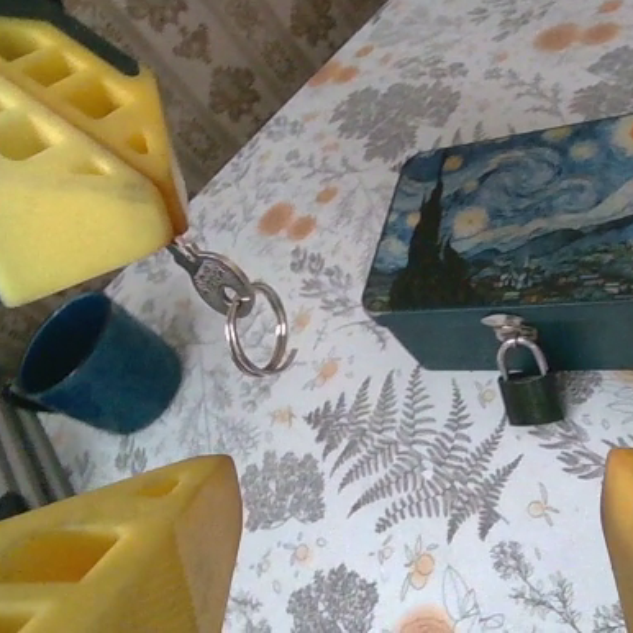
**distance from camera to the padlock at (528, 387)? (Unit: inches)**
14 inches

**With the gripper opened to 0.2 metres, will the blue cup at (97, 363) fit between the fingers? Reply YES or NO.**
YES

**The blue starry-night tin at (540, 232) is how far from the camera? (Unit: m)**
0.35 metres

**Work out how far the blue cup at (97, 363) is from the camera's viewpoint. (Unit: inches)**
18 inches

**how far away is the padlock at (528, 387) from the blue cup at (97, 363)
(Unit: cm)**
30 centimetres

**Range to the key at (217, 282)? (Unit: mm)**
135 millimetres

